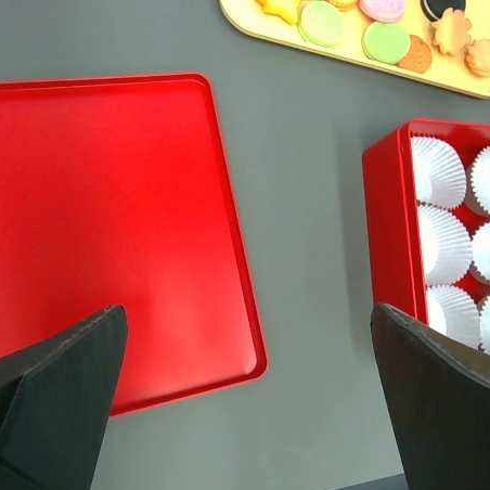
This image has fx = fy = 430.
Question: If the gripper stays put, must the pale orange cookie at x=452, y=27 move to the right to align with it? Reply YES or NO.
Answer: NO.

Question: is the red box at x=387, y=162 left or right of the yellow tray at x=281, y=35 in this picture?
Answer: Right.

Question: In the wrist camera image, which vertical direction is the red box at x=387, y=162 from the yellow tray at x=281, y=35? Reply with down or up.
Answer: Down.

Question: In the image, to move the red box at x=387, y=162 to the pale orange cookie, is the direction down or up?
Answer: Up.

